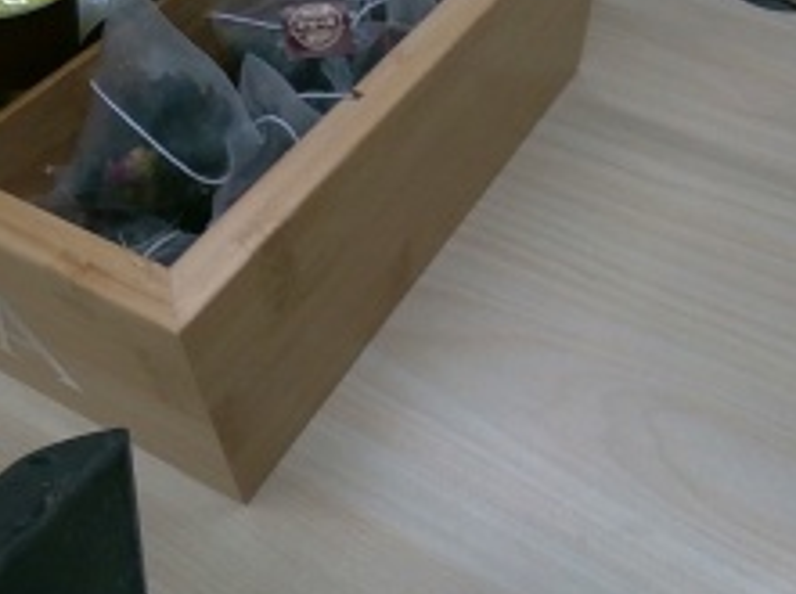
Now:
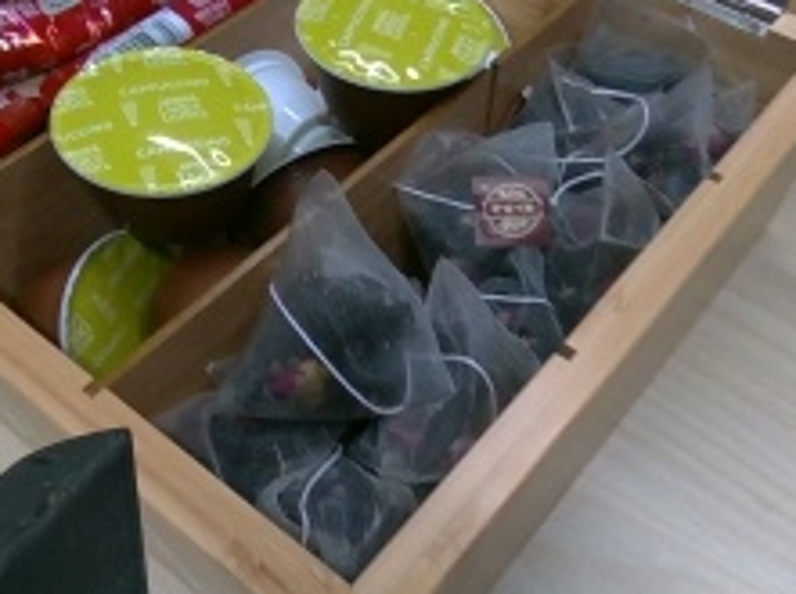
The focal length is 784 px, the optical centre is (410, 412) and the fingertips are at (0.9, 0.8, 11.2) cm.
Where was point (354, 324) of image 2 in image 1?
[170, 104]
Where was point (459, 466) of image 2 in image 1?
[262, 179]
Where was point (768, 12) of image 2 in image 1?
out of view
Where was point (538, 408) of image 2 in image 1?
[332, 134]
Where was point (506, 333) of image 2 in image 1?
[313, 111]
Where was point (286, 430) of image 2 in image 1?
[127, 222]
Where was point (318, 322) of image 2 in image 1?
[138, 105]
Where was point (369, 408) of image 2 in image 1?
[197, 180]
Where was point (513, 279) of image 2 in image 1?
[327, 88]
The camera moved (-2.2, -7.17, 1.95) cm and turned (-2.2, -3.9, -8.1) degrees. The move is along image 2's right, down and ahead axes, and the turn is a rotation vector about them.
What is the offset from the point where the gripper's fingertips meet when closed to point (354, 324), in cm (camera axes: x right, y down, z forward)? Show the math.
Match in image 1: (170, 104)
Lens distortion: small
With the camera's turn undone = (170, 104) rotated by (2.2, 3.9, 8.1) degrees = (271, 47)
Parallax in y = 47 - 324 = -277 px
Pixels from centre = 47 - 412 = -365 px
Depth = (focal length · move down - pixels from centre · move ahead) / parallax = (784 · (-7.17) - (-365) · 1.95) / (-277) = (-5621.28 - (-711.75)) / (-277) = -4909.53 / (-277) = 17.7 cm
Right of the camera = (x - centre x) · depth / focal length = (354 - 410) · 17.7 / 784 = -1.3 cm
Down from the camera = (y - centre y) · depth / focal length = (324 - 412) · 17.7 / 784 = -2.0 cm
Offset = (right, down, depth) - fingertips = (-1.3, -2.0, 17.7) - (0.9, 0.8, 11.2) = (-2.2, -2.8, 6.5) cm
Is that point where the fingertips would close? no
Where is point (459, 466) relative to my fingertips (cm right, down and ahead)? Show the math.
Match in image 1: (262, 179)
Lens distortion: small
With the camera's turn undone = (262, 179) rotated by (2.2, 3.9, 8.1) degrees = (351, 133)
Parallax in y = 133 - 466 = -333 px
Pixels from centre = 133 - 412 = -279 px
Depth = (focal length · move down - pixels from centre · move ahead) / parallax = (784 · (-7.17) - (-279) · 1.95) / (-333) = (-5621.28 - (-544.05)) / (-333) = -5077.23 / (-333) = 15.2 cm
Right of the camera = (x - centre x) · depth / focal length = (459 - 410) · 15.2 / 784 = 0.9 cm
Down from the camera = (y - centre y) · depth / focal length = (466 - 412) · 15.2 / 784 = 1.0 cm
Offset = (right, down, depth) - fingertips = (0.9, 1.0, 15.2) - (0.9, 0.8, 11.2) = (0.0, 0.2, 4.0) cm
Is that point where the fingertips would close? no
